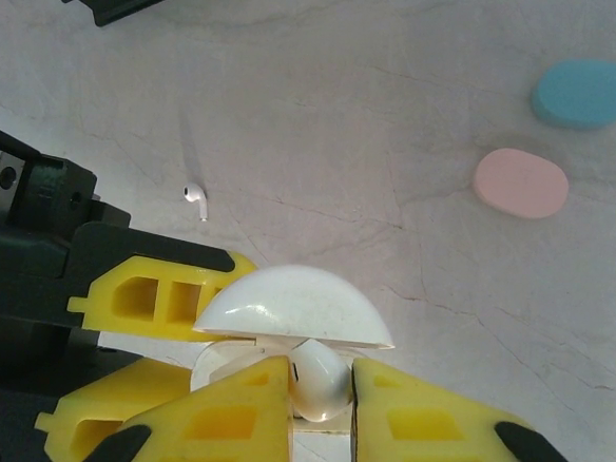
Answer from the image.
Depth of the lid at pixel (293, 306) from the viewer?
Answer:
Maybe 0.091 meters.
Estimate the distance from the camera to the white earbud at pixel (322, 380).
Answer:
The white earbud at pixel (322, 380) sits about 0.088 meters away.
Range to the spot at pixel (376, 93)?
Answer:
Around 0.319 meters.
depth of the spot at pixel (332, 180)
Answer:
Roughly 0.325 meters from the viewpoint.
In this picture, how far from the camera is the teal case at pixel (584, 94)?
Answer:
The depth is 0.264 meters.
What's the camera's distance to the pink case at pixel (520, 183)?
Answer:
The pink case at pixel (520, 183) sits about 0.272 meters away.
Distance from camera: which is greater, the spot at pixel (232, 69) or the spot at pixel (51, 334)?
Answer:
It would be the spot at pixel (232, 69).
